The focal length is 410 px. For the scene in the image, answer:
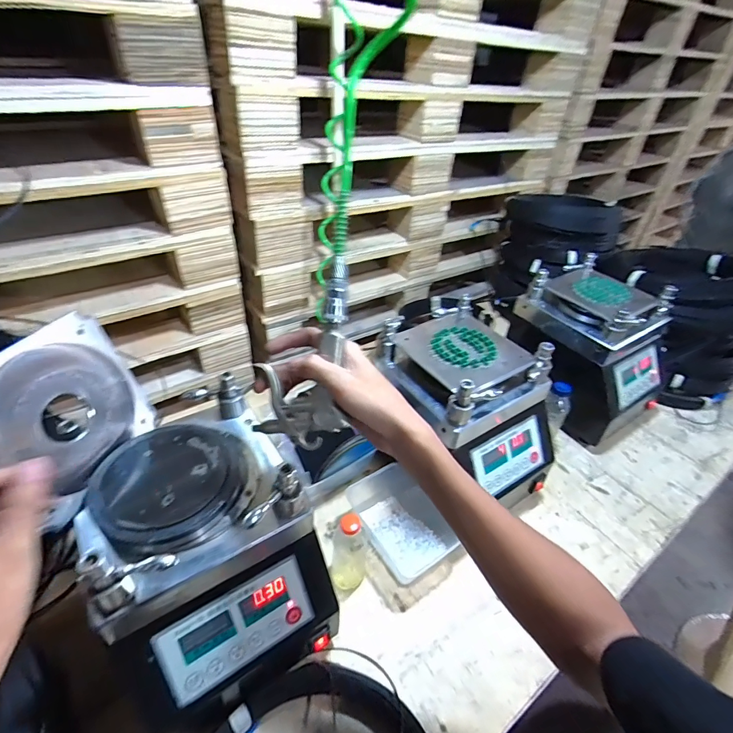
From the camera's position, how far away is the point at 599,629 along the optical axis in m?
0.325

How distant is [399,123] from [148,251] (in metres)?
0.680

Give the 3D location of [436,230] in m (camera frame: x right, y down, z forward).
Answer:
(0.211, -0.411, 1.225)

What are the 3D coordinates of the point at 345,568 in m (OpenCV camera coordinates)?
(-0.032, 0.307, 0.617)

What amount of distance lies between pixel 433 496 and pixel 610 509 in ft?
1.884

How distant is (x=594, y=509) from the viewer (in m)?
0.756

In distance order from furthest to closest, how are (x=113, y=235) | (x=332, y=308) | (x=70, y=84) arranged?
(x=113, y=235)
(x=70, y=84)
(x=332, y=308)

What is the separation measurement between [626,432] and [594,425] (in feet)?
0.443

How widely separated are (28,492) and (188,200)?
61.2cm

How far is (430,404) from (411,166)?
704 mm

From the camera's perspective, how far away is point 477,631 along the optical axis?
0.585 m

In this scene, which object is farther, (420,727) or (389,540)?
(389,540)

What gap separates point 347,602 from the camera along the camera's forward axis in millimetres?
601

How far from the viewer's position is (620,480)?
817 millimetres

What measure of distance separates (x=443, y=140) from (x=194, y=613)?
3.556 feet

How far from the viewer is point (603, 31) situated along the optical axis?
1.133 meters

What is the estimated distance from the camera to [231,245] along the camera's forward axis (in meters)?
0.865

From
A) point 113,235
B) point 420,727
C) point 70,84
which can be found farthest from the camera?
point 113,235

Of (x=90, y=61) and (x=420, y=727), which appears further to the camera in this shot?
(x=90, y=61)

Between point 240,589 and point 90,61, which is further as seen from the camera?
point 90,61

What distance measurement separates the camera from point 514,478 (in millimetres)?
656

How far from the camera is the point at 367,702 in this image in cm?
49.2

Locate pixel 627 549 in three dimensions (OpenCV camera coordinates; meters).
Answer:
(0.453, 0.316, 0.702)
